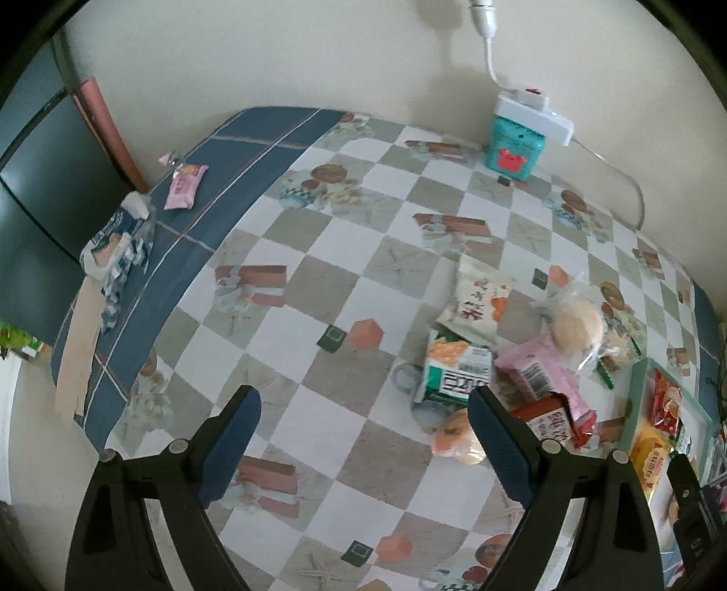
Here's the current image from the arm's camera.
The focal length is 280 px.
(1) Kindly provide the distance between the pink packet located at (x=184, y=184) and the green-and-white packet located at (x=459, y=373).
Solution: 43.9 cm
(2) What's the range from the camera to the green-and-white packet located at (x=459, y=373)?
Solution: 21.3 cm
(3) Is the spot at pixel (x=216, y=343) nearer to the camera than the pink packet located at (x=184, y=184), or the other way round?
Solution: The spot at pixel (x=216, y=343)
